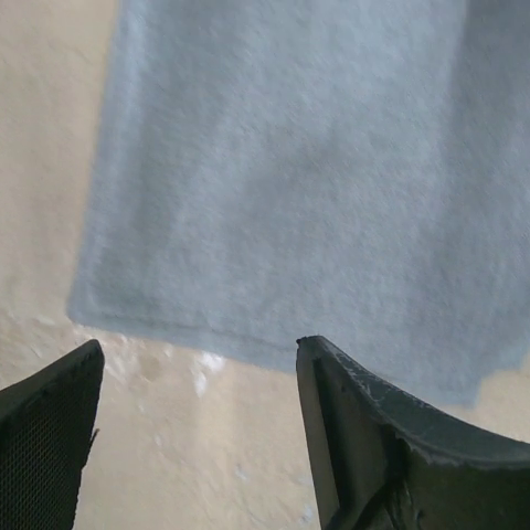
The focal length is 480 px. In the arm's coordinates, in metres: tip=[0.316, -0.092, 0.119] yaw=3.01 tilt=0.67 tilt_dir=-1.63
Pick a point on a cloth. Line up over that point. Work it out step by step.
Cloth: pixel (367, 151)
Spot straight below the gripper: (229, 284)
Error right in the image ≈ 0.071 m
Error up in the image ≈ 0.069 m
Image right, in the arm's axes = (cos(yaw), sin(yaw)) = (cos(3.01), sin(3.01)) = (-0.991, 0.131)
Image up, in the arm's axes = (-sin(yaw), cos(yaw)) = (-0.131, -0.991)
Move = error right * image right + error up * image up = 0.071 * (-0.991, 0.131) + 0.069 * (-0.131, -0.991) = (-0.079, -0.059) m
Goal = tip + move = (0.316, -0.092) + (-0.079, -0.059) = (0.237, -0.151) m
Length of the move = sqrt((-0.079)^2 + (-0.059)^2) = 0.099 m
Lined up already (within 0.02 m)? 0.099 >= 0.02, so no
